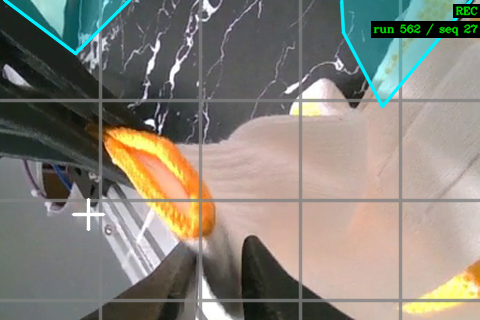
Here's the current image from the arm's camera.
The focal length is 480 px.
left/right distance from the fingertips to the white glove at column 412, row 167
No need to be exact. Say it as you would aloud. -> Eight centimetres right.
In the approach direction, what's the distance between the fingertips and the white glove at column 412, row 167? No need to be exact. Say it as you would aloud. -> Six centimetres.
